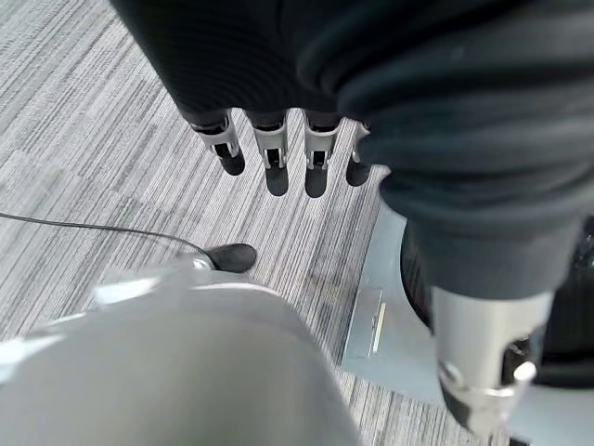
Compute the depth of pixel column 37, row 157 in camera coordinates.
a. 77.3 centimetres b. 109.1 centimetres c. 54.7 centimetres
c
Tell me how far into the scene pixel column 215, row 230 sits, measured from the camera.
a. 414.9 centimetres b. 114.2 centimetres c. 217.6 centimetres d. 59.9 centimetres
d
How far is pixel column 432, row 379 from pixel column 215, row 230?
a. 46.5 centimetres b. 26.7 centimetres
a
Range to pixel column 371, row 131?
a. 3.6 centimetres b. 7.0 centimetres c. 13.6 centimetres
b
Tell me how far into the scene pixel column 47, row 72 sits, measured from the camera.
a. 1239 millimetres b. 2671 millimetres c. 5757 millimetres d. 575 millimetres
d
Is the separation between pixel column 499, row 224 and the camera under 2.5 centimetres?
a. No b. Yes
a
